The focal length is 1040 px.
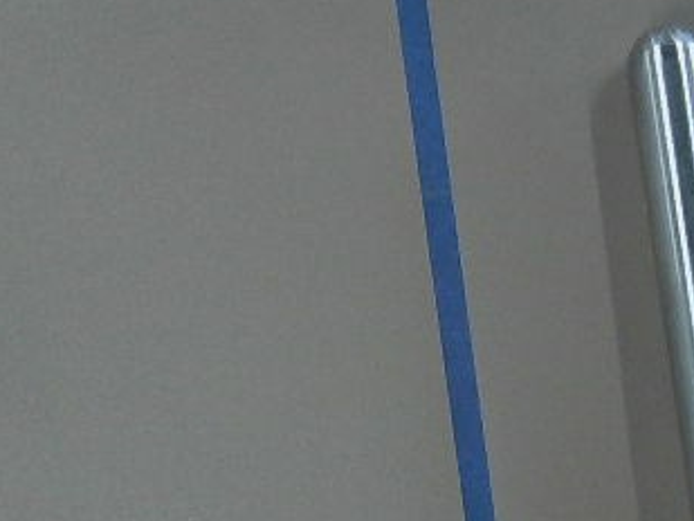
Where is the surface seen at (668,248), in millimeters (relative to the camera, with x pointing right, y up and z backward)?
(100, 4, -318)

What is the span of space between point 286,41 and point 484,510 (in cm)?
16.5

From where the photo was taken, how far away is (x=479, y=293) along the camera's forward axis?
1.112 feet

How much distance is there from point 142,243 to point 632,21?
174 mm

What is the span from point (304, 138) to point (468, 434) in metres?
0.110

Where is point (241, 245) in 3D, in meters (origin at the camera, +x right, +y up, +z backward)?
(-0.034, 0.004, -0.348)

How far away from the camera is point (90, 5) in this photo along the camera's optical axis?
356 mm

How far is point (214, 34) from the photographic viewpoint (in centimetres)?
35.1

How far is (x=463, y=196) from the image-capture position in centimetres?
34.1

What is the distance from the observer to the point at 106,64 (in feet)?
1.164

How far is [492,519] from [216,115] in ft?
0.521

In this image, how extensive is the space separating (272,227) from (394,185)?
42 millimetres

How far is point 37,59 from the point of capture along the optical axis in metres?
0.357

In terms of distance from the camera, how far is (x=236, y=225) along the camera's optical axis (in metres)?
0.348

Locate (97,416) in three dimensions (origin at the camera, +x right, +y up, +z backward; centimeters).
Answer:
(-8.0, -5.1, -35.1)

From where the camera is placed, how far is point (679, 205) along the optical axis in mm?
317

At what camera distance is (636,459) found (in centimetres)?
33.1

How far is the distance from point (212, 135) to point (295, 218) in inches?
1.47
